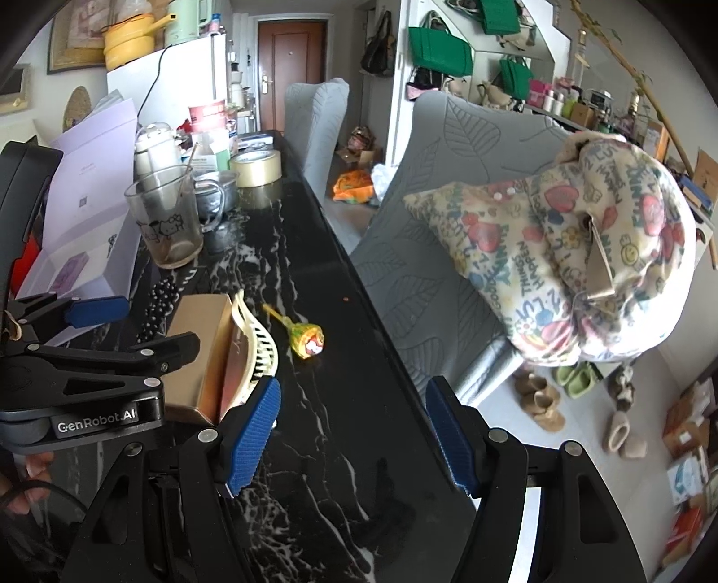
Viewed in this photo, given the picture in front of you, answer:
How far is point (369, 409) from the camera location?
0.191 metres

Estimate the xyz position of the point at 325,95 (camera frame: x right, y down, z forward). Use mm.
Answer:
(-57, -440, 452)

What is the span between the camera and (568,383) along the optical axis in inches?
38.33

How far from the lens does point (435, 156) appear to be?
40.0 centimetres

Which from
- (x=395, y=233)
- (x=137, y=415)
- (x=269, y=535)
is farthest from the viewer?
(x=395, y=233)

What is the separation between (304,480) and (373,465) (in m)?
0.046

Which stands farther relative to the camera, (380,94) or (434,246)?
(380,94)

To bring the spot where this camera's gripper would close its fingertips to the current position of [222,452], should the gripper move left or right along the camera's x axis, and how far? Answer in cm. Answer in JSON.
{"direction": "left", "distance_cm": 4.0}

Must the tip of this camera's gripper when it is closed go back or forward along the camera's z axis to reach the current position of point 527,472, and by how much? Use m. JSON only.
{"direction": "back", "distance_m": 0.071}

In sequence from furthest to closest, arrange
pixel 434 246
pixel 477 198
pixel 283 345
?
pixel 434 246
pixel 477 198
pixel 283 345

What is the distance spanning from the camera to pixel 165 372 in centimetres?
11.1

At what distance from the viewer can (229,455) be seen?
6.6 centimetres

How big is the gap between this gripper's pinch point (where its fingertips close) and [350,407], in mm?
72

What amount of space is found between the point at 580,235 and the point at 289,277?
0.287m

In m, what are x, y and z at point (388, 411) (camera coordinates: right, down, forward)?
(0.026, 0.076, 0.191)

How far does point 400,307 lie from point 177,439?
0.363 meters

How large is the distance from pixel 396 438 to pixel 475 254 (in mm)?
180

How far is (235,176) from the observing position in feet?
1.201

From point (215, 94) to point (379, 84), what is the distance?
1.567 m

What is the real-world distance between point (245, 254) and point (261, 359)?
0.169m

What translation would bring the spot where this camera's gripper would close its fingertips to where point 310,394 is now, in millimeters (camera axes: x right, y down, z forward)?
(-32, 29, 67)

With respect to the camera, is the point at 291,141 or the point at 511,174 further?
the point at 291,141

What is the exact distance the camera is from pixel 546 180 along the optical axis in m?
0.207

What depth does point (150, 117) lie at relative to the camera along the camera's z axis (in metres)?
0.651

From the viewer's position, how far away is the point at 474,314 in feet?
1.070

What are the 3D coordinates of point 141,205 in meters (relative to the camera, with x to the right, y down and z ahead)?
(-0.221, -0.105, 0.213)

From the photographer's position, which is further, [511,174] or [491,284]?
[511,174]
